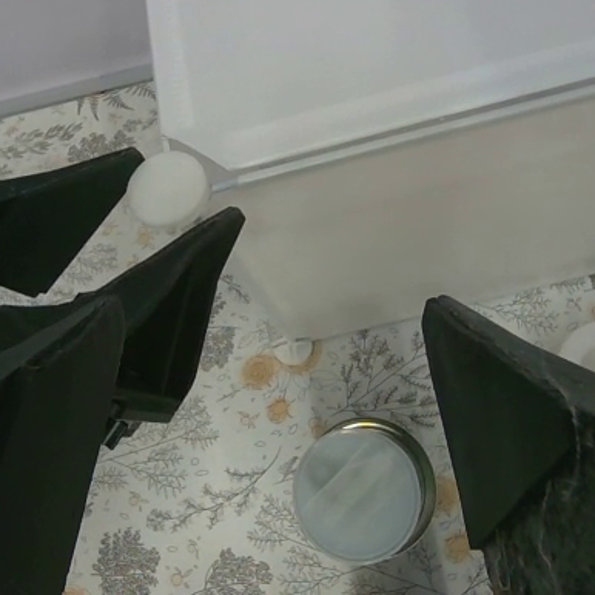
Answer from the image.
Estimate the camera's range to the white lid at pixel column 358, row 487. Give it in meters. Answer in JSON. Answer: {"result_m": 0.323}
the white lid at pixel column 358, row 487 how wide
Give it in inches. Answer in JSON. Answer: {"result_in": 2.7}
